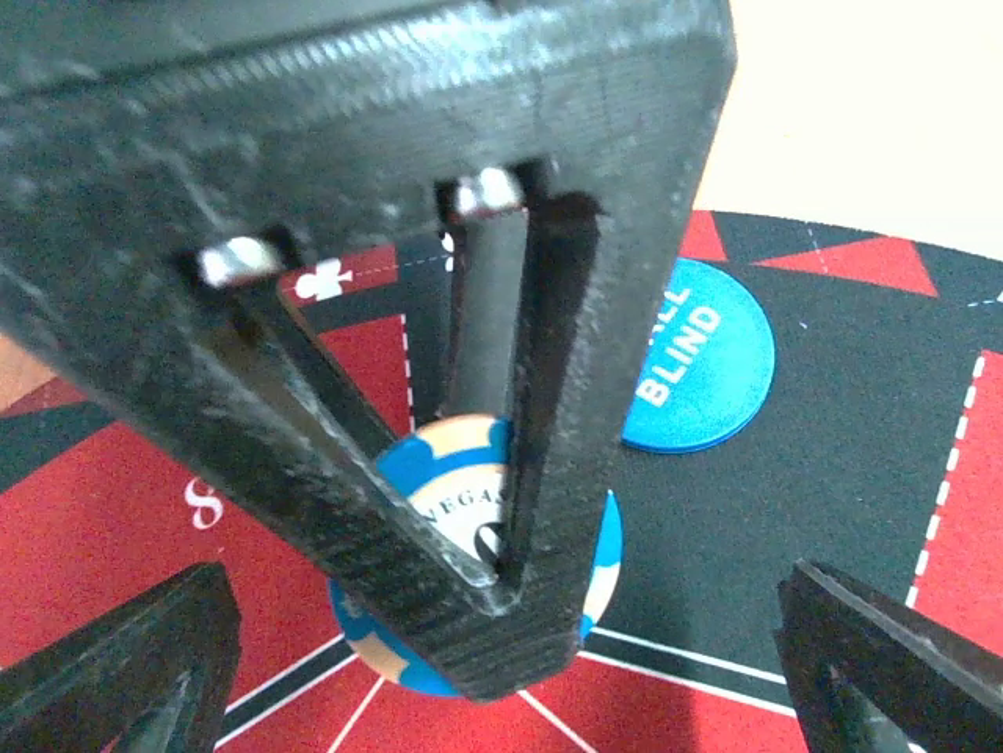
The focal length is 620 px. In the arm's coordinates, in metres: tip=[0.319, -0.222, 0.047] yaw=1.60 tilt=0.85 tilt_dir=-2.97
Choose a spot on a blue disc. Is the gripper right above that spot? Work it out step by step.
Blue disc: pixel (706, 380)
Where the gripper would land: (505, 603)
Error right in the picture: about 0.040 m
Error up in the picture: about 0.049 m
Picture right, in the arm's axes = (cos(yaw), sin(yaw)) = (cos(1.60), sin(1.60)) = (-0.029, 1.000)
Picture up, in the arm's axes = (-sin(yaw), cos(yaw)) = (-1.000, -0.029)
Move = error right * picture right + error up * picture up = 0.040 * (-0.029, 1.000) + 0.049 * (-1.000, -0.029) = (-0.050, 0.039) m
Target = tip + move = (0.319, -0.222) + (-0.050, 0.039) = (0.269, -0.183) m
Distance to move = sqrt((-0.050)^2 + 0.039^2) = 0.063 m
Lined up (within 0.02 m)? 0.063 >= 0.02, so no
